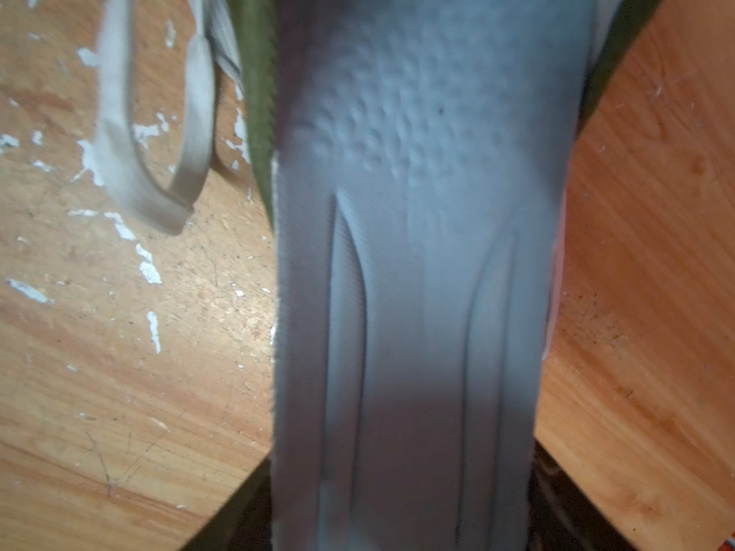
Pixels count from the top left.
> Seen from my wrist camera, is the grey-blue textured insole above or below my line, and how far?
0.089 m up
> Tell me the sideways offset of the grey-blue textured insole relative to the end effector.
0.003 m to the right
